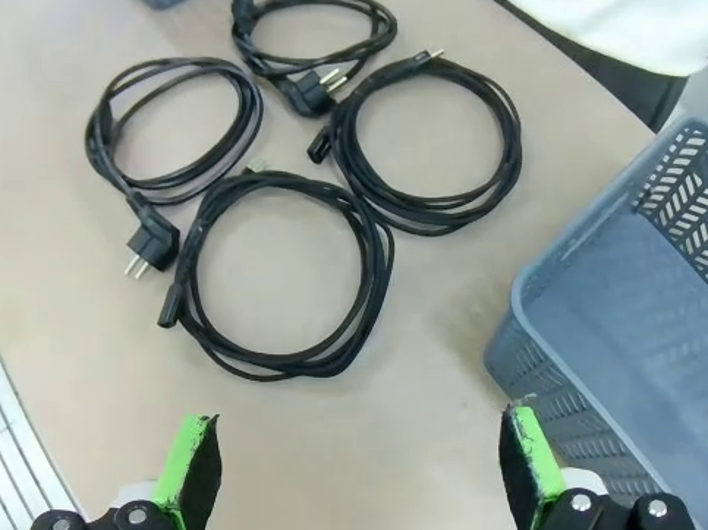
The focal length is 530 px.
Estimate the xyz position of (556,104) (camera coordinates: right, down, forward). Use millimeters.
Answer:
(191, -153, 463)

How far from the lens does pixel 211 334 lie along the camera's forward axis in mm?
375

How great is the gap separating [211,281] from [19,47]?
0.43 m

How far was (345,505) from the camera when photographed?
1.104 feet

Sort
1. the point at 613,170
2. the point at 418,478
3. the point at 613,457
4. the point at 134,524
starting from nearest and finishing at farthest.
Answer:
the point at 134,524 → the point at 613,457 → the point at 418,478 → the point at 613,170

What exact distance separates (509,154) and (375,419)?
0.24 meters

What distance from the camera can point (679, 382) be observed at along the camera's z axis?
1.174 feet

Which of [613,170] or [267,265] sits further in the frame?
[613,170]

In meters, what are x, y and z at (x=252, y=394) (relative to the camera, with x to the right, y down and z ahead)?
(-0.072, 0.093, 0.368)

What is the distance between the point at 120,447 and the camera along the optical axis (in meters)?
0.35

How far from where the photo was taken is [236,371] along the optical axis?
366 millimetres

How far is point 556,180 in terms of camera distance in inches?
16.98

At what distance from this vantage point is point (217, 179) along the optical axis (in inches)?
17.10

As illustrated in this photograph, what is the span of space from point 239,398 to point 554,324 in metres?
0.24

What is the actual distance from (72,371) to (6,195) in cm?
20.3

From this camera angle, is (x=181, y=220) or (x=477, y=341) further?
(x=181, y=220)

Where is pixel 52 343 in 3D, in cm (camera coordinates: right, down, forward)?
(-24.7, 6.3, 38.3)

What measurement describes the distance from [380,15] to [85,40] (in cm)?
33.2

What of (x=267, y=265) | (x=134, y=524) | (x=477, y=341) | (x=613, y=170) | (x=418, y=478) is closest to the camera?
(x=134, y=524)

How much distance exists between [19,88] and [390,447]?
21.13 inches

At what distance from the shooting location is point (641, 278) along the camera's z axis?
15.43 inches

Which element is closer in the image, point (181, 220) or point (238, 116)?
point (181, 220)

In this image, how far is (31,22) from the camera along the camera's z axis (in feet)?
1.76
